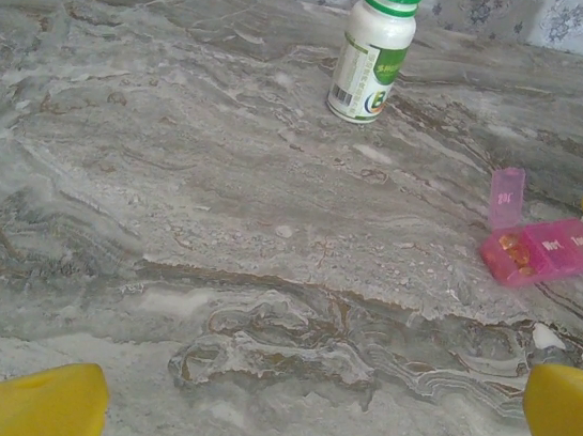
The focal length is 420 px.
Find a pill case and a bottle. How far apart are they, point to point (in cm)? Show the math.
Pill case: at (549, 250), depth ≈ 28.2 cm
Bottle: at (373, 49), depth ≈ 30.6 cm
Difference in the image plane ≈ 18.6 cm
Depth difference = 30.6 - 28.2 = 2.4 cm
Total distance = √(difference in the image plane² + depth difference²) = √(18.6² + 2.4²) = 18.8 cm
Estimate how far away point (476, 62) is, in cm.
48.5
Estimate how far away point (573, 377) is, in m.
0.080
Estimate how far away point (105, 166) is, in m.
0.271
